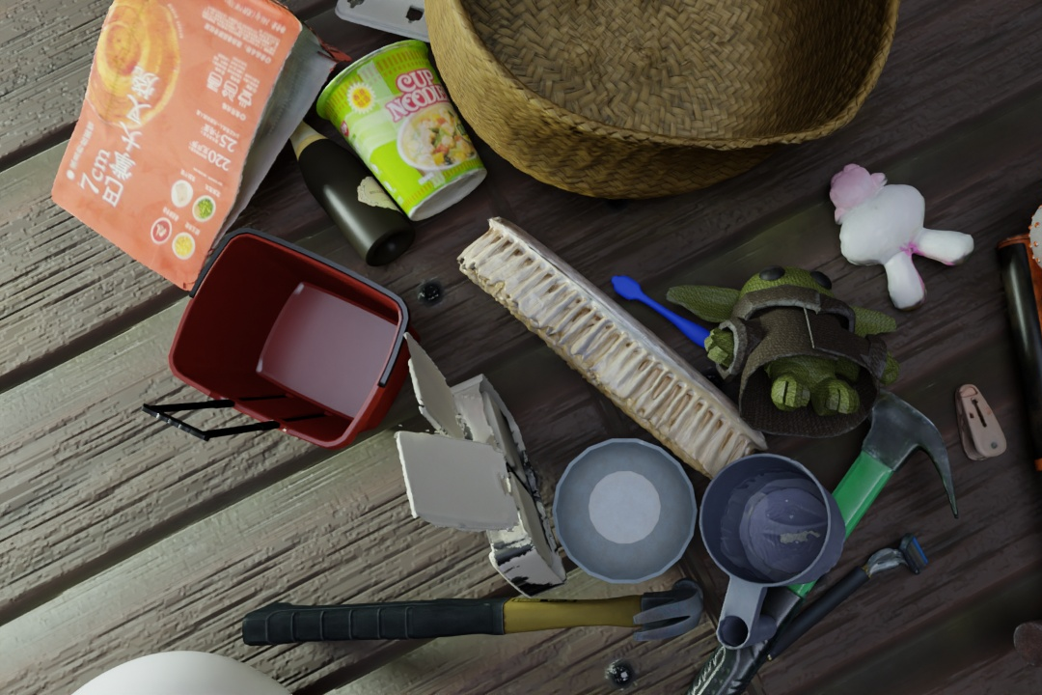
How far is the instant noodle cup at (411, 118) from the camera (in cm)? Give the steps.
Edge pixels: (361, 57), (438, 213)
Physical size ≈ 13.3 cm
Size in the image = √((438 − 361)² + (213 − 57)²) = 174 px
Focal length ≈ 890 px
Distance from the camera = focal length × physical size / size in the image = 890 × 13.3 / 174 = 68.0 cm
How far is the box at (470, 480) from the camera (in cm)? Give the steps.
Edge pixels: (407, 334), (561, 584)
Physical size ≈ 19.6 cm
Size in the image = √((561 − 407)² + (584 − 334)²) = 294 px
Distance from the camera = focal length × physical size / size in the image = 890 × 19.6 / 294 = 59.3 cm
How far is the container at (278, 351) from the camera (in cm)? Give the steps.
Edge pixels: (183, 312), (393, 402)
Physical size ≈ 15.6 cm
Size in the image = √((393 − 183)² + (402 − 312)²) = 228 px
Distance from the camera = focal length × physical size / size in the image = 890 × 15.6 / 228 = 60.9 cm
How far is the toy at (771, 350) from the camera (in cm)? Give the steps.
Edge pixels: (667, 293), (895, 379)
Physical size ≈ 17.5 cm
Size in the image = √((895 − 667)² + (379 − 293)²) = 244 px
Distance from the camera = focal length × physical size / size in the image = 890 × 17.5 / 244 = 63.8 cm
